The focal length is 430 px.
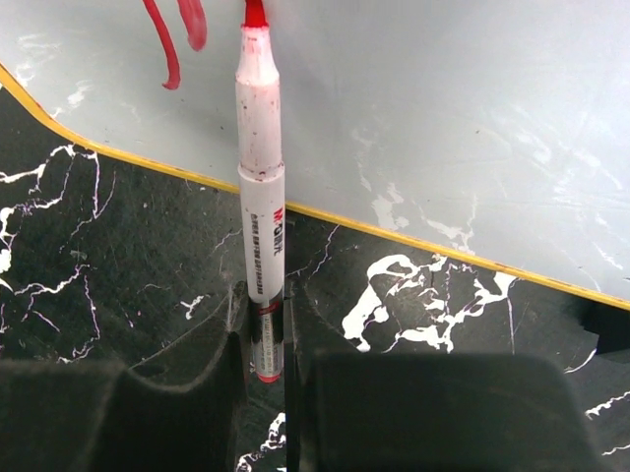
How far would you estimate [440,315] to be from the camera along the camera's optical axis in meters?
0.20

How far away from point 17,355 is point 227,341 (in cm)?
20.9

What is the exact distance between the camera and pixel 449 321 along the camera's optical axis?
202mm

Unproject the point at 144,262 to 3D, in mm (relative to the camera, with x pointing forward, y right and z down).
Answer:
(203, -83, 13)

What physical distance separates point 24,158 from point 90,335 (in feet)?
0.31

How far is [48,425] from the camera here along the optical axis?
0.096 ft

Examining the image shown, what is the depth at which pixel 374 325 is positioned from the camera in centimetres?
20.5

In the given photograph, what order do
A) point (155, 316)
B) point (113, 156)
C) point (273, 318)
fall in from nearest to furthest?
point (273, 318), point (113, 156), point (155, 316)

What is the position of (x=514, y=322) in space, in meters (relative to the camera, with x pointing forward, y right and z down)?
(0.200, 0.091, 0.040)

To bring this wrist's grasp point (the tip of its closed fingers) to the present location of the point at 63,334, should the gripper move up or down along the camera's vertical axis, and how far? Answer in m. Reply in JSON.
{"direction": "down", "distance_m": 0.034}

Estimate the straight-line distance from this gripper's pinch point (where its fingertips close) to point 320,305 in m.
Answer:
0.06

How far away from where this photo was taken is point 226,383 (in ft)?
0.20

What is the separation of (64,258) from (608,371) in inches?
10.53

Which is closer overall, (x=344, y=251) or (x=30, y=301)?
(x=344, y=251)

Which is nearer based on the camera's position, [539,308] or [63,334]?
[539,308]

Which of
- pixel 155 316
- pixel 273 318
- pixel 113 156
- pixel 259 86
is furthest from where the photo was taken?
pixel 155 316

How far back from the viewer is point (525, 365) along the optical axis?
0.04 meters

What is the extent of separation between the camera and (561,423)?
0.03 m

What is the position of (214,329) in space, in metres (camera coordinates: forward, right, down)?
(0.096, -0.023, 0.021)

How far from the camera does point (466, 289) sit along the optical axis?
0.20m

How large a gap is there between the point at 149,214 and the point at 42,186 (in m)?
0.05

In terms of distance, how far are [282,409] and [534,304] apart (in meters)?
0.14

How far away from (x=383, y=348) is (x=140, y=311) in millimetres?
123

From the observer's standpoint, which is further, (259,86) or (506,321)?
(506,321)

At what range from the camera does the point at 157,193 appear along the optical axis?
191mm

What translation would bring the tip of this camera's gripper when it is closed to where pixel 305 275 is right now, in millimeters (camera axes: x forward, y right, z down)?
(51, 12, -1)

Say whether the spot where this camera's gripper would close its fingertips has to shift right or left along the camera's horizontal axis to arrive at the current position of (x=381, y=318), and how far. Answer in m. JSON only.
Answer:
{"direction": "right", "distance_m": 0.048}
